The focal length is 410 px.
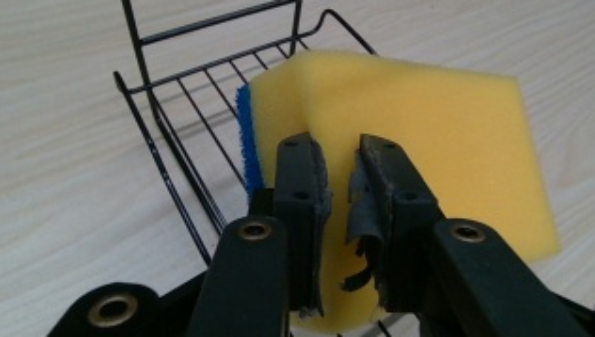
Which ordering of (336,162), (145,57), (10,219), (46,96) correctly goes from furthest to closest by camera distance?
(145,57) > (46,96) > (10,219) > (336,162)

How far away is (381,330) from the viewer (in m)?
0.213

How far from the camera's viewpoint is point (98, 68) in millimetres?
290

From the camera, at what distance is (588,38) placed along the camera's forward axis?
36.6 centimetres

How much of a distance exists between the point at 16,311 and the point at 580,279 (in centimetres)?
30.5

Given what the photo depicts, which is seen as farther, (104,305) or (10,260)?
(10,260)

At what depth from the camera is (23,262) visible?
0.215m

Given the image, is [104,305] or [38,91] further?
[38,91]

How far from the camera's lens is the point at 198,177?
0.815ft

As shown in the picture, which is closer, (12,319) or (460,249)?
(460,249)

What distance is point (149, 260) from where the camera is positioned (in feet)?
0.726

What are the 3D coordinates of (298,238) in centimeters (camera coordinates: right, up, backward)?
(0.0, -1.3, -7.5)

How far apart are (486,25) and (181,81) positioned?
0.274 m

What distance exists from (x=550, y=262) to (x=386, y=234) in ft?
0.718

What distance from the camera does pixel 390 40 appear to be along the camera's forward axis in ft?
1.103

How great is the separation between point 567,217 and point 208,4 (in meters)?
0.311

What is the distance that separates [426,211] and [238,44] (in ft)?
0.900

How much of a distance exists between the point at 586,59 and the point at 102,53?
1.319ft

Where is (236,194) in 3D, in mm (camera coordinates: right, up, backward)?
(-37, -16, -247)

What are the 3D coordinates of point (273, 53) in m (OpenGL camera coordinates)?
(-0.018, 0.089, -0.313)

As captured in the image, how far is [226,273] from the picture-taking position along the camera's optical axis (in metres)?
0.059

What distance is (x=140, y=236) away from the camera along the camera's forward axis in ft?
0.748

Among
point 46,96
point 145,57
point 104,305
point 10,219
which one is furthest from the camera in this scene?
point 145,57
